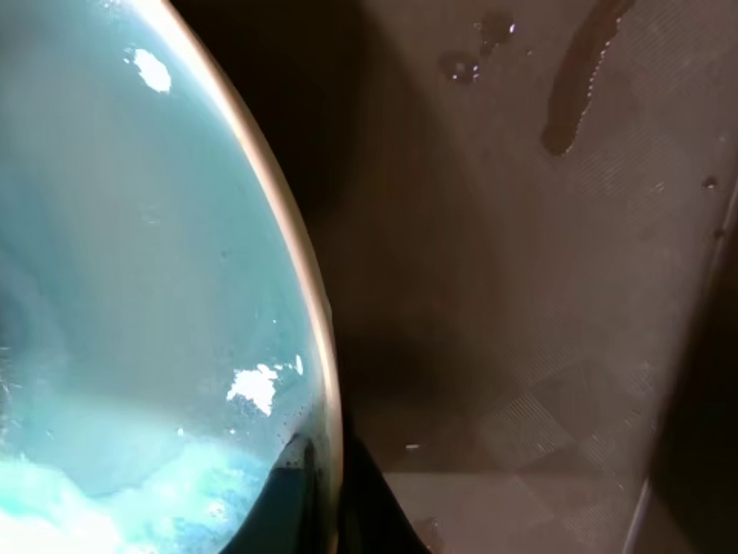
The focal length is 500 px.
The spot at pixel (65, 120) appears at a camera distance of 8.7 cm.
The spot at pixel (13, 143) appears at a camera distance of 9.0 cm.
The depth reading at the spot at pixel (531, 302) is 8.2 cm.
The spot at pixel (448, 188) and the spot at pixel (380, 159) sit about 1.1 cm from each other.
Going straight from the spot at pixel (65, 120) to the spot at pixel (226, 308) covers 4.6 cm.
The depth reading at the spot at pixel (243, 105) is 8.3 cm.
